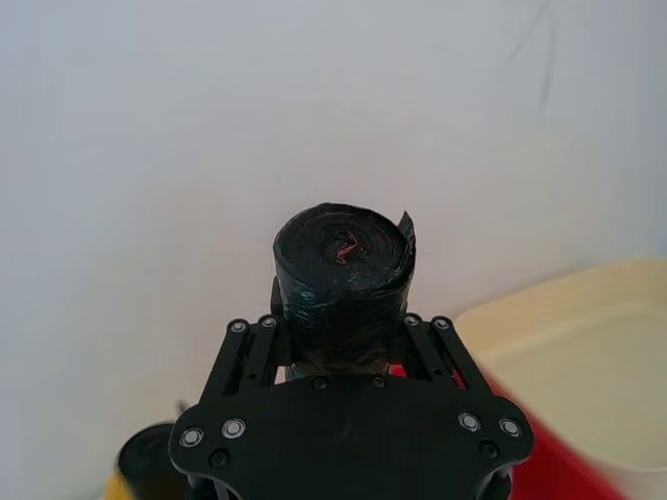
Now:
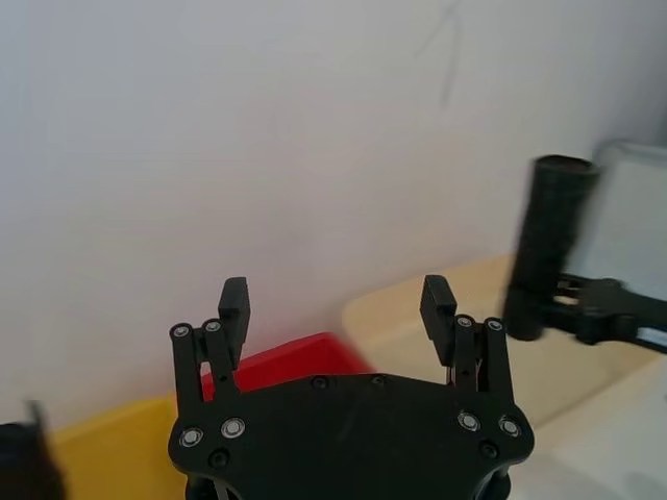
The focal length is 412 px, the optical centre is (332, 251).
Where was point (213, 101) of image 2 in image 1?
[383, 77]
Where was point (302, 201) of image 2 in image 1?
[467, 174]
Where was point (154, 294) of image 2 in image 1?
hidden
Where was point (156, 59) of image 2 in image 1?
[335, 42]
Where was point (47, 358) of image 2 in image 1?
hidden
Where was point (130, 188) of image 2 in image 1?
[311, 168]
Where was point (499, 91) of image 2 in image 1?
out of view
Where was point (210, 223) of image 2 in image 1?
[379, 200]
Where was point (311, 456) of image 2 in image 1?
on the gripper
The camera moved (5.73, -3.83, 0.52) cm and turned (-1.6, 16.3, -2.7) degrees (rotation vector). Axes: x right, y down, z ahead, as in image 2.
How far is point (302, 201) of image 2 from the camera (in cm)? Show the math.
In image 1: (467, 174)
Lens distortion: small
Without the rotation = (467, 174) rotated by (1.6, -16.3, 2.7) degrees = (349, 170)
Parallax in x = 349 - 302 = 47 px
Pixels from centre = 349 - 332 = 17 px
Depth = (focal length · move right - pixels from centre · move ahead) / parallax = (412 · 5.73 - 17 · 0.52) / 47 = (2360.76 - 8.84) / 47 = 2351.92 / 47 = 50.0 cm
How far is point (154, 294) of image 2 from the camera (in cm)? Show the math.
In image 1: hidden, so can't triangulate
Depth by eye ≈ 43.6 cm
